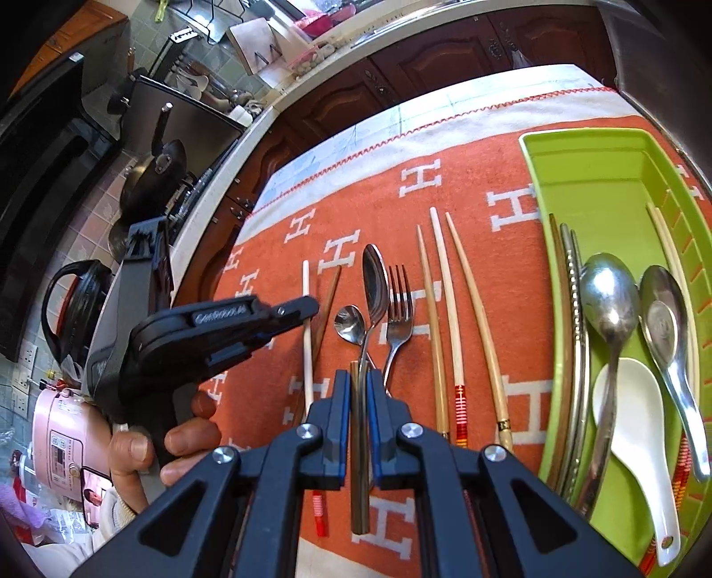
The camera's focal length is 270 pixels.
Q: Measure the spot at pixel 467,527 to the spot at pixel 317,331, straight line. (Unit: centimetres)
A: approx. 21.0 cm
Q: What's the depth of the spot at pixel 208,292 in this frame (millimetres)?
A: approx. 508 mm
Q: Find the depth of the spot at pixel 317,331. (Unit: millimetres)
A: approx. 241 mm
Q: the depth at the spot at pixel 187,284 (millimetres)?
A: approx. 460 mm
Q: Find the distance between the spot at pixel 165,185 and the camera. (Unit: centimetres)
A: approx. 55.6 cm
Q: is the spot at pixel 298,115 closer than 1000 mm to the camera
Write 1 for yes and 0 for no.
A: 1
